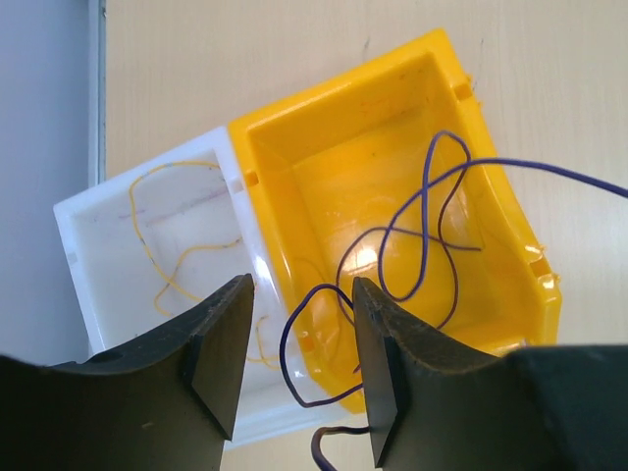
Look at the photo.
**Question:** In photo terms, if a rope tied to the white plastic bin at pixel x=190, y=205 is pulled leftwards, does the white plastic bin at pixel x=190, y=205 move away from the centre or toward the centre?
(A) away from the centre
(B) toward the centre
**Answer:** A

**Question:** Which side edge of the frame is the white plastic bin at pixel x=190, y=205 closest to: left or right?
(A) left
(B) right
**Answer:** A

